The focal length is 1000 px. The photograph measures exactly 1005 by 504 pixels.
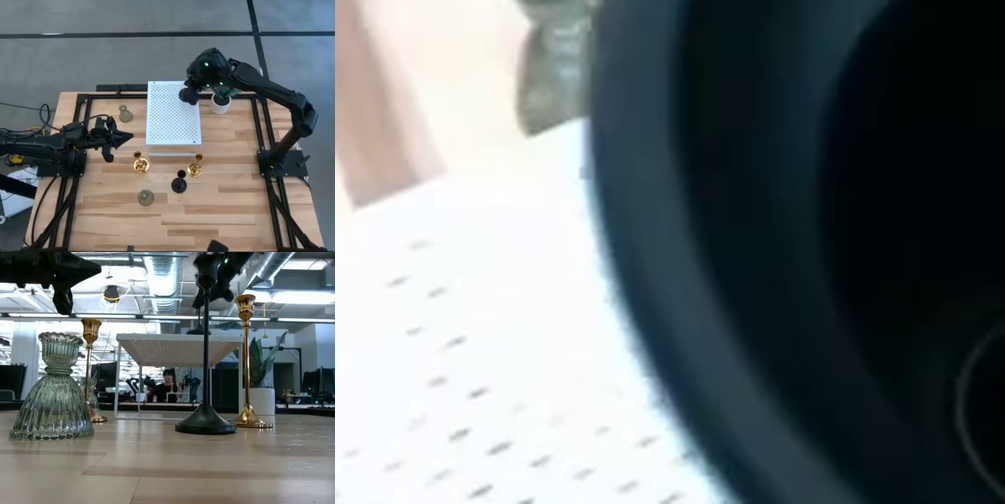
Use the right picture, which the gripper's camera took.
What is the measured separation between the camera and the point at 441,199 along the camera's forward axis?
0.971 ft

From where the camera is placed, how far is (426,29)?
0.53 metres

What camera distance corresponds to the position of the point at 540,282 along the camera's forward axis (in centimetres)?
28.1

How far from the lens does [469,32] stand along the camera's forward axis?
1.737 ft

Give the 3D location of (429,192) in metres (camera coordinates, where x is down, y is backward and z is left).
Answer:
(-0.016, -0.297, 0.065)

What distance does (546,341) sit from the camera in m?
0.27

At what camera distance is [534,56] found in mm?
468

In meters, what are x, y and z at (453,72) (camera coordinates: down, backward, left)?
(-0.087, -0.518, 0.101)

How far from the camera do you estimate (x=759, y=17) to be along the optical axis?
0.06 metres

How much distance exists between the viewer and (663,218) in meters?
0.05

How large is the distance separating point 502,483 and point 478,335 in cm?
4.1

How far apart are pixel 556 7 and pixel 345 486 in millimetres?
230

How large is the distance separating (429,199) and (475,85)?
0.750 ft

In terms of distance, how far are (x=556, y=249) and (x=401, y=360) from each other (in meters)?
0.05

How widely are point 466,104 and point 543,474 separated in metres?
0.29

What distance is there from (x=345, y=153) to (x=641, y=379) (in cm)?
28.8

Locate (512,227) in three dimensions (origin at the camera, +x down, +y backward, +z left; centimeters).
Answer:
(-0.7, -29.0, 4.1)

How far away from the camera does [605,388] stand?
26.5cm
